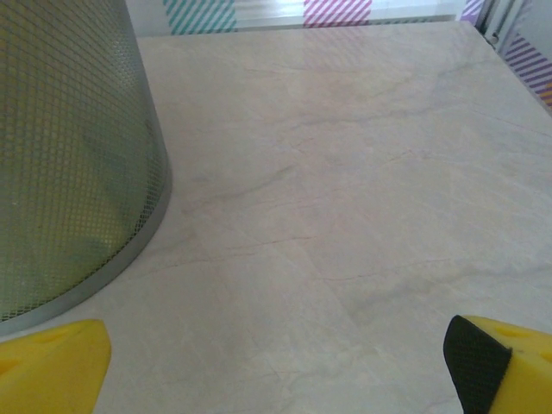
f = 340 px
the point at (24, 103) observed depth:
12.7 cm
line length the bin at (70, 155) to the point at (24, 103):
3.2 cm
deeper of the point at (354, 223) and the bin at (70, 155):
the point at (354, 223)
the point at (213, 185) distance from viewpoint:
27.0 cm
